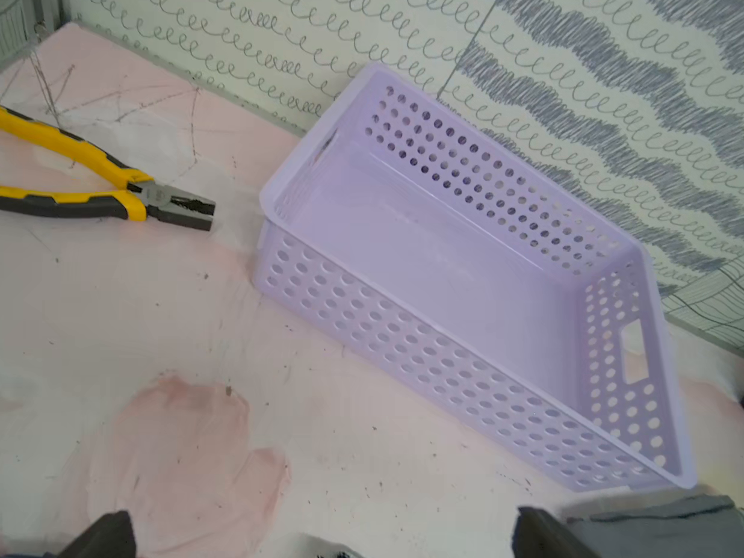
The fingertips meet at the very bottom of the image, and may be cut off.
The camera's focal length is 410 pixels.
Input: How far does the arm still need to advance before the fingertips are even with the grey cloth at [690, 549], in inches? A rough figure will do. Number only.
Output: 6
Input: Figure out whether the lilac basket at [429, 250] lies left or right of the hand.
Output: right
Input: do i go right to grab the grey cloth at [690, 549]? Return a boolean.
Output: True
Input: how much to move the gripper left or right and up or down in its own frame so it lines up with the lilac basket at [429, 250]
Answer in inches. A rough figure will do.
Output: right: 4, down: 2
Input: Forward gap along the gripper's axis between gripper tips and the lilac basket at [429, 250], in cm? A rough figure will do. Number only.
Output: 33
